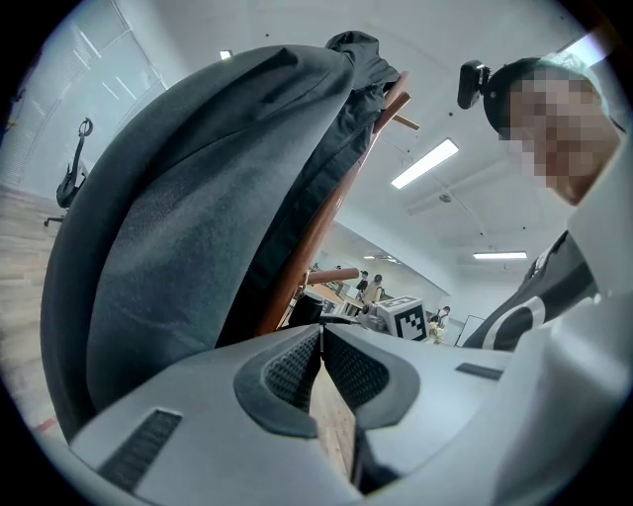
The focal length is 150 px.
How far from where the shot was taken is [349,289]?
3.67 m

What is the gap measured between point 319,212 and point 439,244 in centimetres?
497.5

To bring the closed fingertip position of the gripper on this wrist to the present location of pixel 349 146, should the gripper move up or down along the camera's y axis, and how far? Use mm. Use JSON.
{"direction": "up", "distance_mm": 199}

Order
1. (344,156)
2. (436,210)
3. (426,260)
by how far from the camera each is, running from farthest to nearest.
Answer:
(426,260) → (436,210) → (344,156)

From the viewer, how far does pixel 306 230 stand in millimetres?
194

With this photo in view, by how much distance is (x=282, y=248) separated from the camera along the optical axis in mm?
158

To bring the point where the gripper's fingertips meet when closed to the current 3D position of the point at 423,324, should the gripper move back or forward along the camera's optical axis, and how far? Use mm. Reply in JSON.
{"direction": "forward", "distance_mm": 67}

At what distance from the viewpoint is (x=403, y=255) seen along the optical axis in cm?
356.6

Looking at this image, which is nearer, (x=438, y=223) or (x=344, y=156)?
(x=344, y=156)

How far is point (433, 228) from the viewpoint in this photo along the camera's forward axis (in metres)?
3.56

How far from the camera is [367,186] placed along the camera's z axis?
3293mm

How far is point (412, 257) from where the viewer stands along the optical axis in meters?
3.60

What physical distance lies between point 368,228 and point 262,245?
353.5 centimetres

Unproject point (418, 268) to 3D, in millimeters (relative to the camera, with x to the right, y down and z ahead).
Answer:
(2734, 460, 3630)

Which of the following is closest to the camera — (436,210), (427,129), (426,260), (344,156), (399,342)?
(399,342)

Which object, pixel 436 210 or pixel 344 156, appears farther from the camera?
pixel 436 210

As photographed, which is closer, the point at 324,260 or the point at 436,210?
the point at 436,210

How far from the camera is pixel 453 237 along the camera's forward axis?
3.30 metres

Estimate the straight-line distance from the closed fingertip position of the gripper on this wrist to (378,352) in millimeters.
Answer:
56

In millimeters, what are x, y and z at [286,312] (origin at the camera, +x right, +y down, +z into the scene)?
(-45, 85, 195)

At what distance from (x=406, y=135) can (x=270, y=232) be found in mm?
3007

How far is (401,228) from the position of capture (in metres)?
3.52

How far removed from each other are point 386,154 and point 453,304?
4.95 meters

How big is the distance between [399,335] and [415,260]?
4.27m

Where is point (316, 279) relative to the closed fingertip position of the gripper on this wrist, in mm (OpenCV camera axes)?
(-11, -14, 98)

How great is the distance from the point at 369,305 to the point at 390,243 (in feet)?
12.12

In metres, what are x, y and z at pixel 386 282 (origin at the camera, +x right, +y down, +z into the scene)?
(1.982, 0.903, 4.127)
